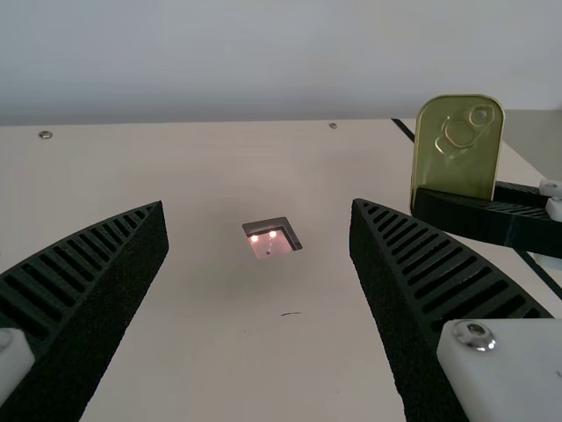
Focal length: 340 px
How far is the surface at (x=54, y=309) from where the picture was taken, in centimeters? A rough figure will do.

Roughly 8 cm.

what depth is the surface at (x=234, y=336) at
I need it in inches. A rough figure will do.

13 in from the camera.

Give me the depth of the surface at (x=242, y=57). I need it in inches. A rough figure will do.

Estimated at 21 in.

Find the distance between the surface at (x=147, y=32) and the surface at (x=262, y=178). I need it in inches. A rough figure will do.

Close to 10 in.

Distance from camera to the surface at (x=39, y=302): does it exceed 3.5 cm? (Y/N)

Y

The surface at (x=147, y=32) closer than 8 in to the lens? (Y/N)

N

